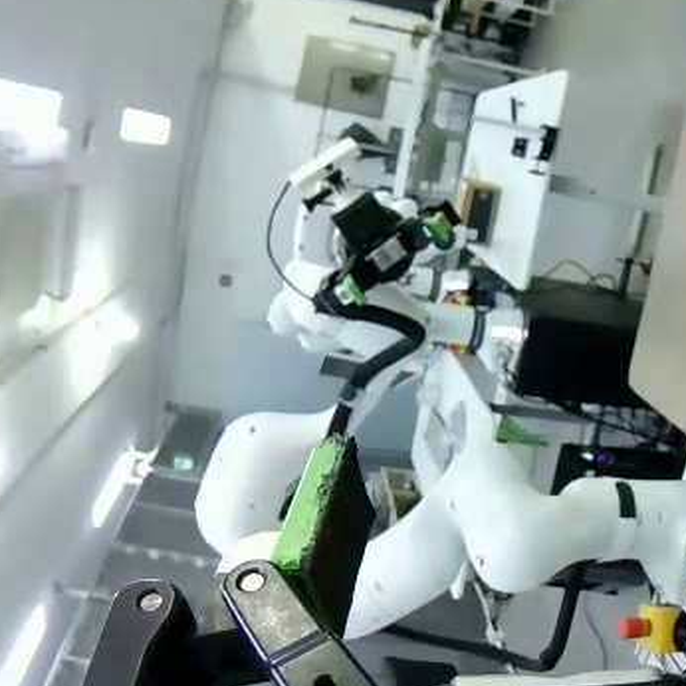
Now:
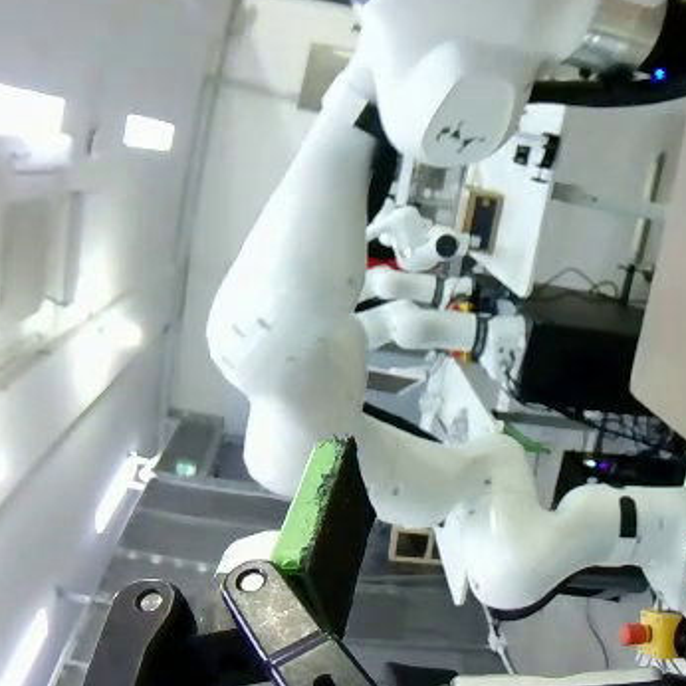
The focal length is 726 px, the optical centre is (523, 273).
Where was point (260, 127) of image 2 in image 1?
[257, 120]
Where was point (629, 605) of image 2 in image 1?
[627, 599]
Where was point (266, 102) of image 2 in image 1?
[263, 94]
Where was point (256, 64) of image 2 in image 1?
[253, 57]
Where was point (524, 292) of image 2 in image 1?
[522, 285]
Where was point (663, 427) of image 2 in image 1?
[661, 420]
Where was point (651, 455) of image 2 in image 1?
[649, 447]
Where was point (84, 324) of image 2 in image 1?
[81, 318]
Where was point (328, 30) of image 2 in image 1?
[325, 23]
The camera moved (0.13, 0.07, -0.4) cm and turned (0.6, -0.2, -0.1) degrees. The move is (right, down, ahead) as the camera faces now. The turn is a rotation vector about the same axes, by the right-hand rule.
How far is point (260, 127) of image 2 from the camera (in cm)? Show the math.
Same point in image 1: (257, 120)
Lens distortion: too large to triangulate
Depth: about 549.5 cm
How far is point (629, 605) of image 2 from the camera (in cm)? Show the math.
Same point in image 1: (627, 599)
Lens distortion: too large to triangulate
Depth: about 249.1 cm
